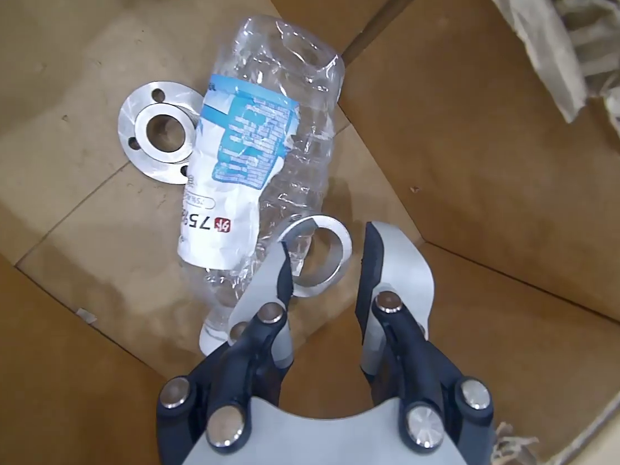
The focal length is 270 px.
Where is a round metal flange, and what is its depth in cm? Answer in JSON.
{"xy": [175, 101], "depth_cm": 15.5}
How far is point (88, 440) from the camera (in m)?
0.123
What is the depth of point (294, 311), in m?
0.212
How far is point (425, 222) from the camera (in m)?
0.205
